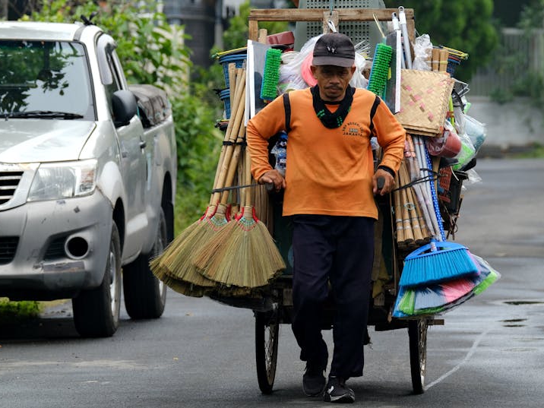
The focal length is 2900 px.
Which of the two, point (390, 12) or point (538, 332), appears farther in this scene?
point (538, 332)

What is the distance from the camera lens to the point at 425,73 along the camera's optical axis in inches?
637

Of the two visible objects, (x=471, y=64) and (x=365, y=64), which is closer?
(x=365, y=64)

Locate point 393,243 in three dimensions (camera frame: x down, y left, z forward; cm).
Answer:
(22, -66, 1583)

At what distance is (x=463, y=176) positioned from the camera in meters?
17.0

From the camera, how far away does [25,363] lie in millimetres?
18861

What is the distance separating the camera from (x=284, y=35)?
58.0 ft

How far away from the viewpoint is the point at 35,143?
20.4m

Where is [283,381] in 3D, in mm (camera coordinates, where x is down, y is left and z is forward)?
(1072, -71, 17469)

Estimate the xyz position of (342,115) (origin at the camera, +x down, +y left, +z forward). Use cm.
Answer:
(-47, -37, 1530)

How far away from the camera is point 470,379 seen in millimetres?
17186

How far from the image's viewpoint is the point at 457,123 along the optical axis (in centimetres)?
1681

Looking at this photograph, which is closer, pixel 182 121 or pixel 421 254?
pixel 421 254

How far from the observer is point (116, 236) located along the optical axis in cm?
2161

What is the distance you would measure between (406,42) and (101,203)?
4745 millimetres

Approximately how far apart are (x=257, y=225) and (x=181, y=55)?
64.3 ft

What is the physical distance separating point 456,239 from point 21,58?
47.7ft

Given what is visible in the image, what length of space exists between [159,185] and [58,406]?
399 inches

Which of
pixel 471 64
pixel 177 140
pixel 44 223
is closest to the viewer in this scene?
pixel 44 223

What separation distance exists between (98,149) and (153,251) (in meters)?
4.59

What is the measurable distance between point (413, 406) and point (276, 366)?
3398mm

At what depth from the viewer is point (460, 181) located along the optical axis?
1689cm

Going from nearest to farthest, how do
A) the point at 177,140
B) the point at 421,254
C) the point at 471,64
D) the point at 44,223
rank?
the point at 421,254 → the point at 44,223 → the point at 177,140 → the point at 471,64
